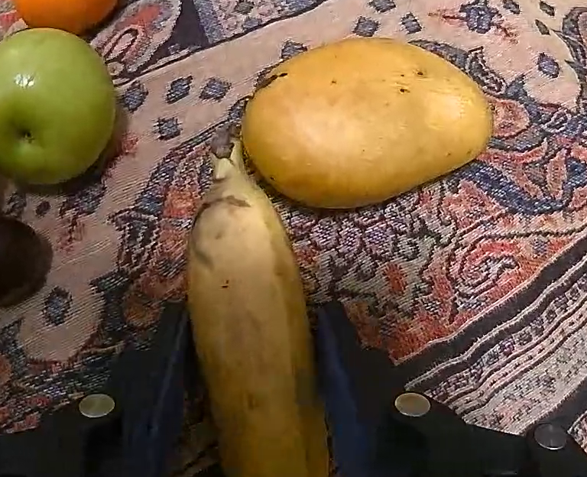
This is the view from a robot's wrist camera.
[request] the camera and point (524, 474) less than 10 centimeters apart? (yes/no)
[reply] yes
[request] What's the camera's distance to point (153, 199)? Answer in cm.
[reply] 14.0 centimeters
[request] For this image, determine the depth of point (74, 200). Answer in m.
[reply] 0.138 meters
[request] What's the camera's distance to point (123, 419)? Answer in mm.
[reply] 78 millimeters
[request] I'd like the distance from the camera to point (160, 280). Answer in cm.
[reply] 13.2 centimeters
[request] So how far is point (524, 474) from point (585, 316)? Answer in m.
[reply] 0.089 meters
